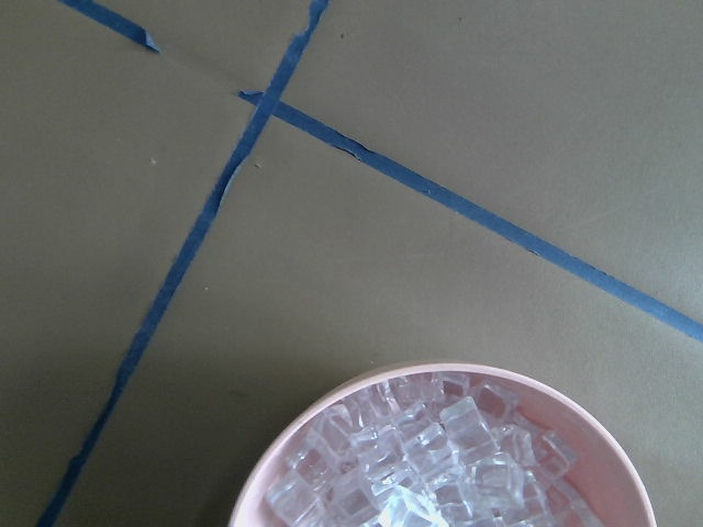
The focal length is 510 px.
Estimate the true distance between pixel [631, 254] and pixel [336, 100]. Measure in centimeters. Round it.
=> 21 centimeters
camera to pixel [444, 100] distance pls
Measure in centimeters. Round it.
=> 32 centimeters
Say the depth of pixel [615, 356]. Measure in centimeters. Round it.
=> 33 centimeters
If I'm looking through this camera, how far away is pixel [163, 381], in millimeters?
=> 326 millimeters
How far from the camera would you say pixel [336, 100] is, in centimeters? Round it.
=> 32 centimeters
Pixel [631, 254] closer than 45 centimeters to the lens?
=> yes
